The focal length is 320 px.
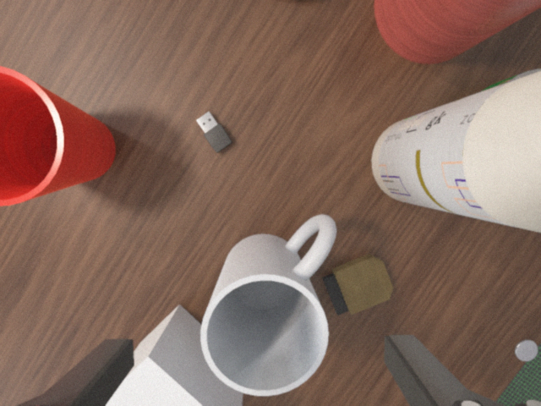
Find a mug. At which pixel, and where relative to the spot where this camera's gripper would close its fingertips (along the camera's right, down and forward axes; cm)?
[269,315], offset (0.3, 3.6, 13.5)

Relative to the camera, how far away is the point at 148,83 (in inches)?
9.55

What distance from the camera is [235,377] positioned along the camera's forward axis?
168 millimetres

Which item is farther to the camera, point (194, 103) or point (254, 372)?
point (194, 103)

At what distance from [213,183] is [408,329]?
206 millimetres

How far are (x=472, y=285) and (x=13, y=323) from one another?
38.4 centimetres

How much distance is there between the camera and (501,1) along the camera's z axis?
158 mm

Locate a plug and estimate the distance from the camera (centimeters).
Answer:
[358,284], 25.3 centimeters

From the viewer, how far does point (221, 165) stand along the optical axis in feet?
0.823

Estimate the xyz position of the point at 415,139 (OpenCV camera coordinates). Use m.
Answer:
(0.085, -0.037, 0.185)

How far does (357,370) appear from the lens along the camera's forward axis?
27.3 centimetres

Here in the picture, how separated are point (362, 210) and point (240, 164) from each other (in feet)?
0.347

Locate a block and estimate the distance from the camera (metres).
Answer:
(173, 370), 0.197 metres

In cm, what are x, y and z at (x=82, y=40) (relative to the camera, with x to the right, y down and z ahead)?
(-14.2, -12.3, 23.8)

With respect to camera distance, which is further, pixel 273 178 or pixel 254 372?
pixel 273 178

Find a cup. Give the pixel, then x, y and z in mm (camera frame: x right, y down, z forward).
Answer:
(39, 141), at (-169, -45, 231)

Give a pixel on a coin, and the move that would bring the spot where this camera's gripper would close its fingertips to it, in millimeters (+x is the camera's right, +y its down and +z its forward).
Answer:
(526, 350), offset (226, 75, 161)

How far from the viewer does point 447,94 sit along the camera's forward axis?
25.0cm

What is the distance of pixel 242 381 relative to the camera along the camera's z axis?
168 millimetres

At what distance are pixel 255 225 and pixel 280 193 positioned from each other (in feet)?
0.108

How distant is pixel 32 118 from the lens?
0.711ft

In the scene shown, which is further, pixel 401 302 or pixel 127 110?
pixel 401 302

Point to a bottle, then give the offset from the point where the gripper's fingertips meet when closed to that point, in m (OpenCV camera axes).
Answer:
(470, 156), offset (0.089, -0.072, 0.022)
